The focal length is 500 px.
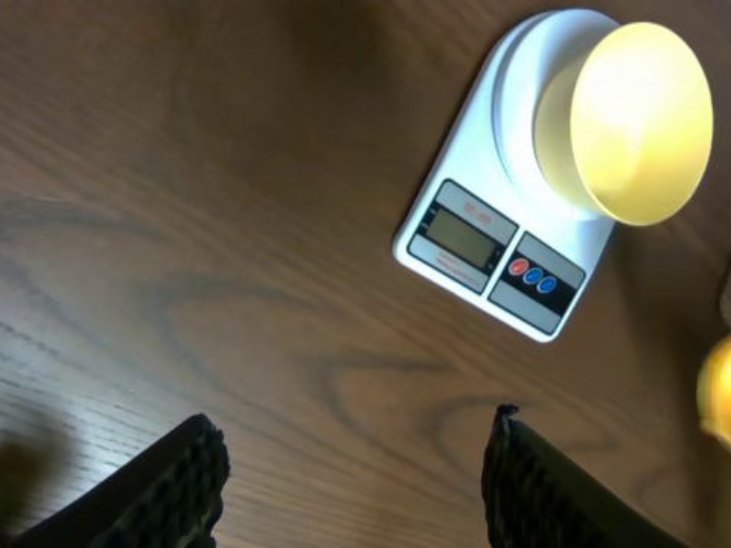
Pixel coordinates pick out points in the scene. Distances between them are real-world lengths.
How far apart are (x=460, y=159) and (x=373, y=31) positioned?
98mm

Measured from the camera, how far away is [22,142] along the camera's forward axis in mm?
248

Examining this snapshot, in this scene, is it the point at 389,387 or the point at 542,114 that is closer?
the point at 542,114

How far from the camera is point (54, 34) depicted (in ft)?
0.82

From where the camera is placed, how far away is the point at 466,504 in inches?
14.72

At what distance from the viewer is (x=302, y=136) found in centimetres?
30.3

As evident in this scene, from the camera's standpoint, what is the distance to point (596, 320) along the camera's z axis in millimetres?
407

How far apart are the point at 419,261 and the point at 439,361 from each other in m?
0.08

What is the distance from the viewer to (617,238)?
1.341 ft

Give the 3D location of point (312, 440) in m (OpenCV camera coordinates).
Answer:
(-0.034, 0.109, 0.322)

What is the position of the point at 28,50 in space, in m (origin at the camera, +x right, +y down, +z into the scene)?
(-0.171, -0.113, 0.246)

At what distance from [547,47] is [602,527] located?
32.6 centimetres

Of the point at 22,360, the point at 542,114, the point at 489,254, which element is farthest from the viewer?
the point at 489,254

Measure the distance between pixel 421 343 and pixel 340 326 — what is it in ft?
0.20

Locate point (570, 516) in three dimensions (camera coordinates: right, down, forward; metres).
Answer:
(0.030, 0.035, 0.071)

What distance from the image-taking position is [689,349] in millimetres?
454

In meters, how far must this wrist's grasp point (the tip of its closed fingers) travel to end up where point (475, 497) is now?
0.32

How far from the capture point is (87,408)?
0.887ft

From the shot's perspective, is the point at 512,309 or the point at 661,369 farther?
the point at 661,369

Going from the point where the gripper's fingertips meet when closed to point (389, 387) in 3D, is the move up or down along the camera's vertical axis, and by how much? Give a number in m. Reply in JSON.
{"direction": "down", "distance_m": 0.044}

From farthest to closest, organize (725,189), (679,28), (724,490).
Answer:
(724,490)
(725,189)
(679,28)

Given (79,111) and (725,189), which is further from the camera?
(725,189)

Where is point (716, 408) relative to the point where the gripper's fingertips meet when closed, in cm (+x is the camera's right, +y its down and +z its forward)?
(15.8, 2.6, 12.5)

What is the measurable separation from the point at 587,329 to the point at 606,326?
0.071ft

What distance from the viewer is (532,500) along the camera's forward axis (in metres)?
0.09

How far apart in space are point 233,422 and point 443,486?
6.52 inches

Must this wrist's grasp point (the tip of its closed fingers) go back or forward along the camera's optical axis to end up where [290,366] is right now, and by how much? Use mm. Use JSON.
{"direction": "forward", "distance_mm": 217}
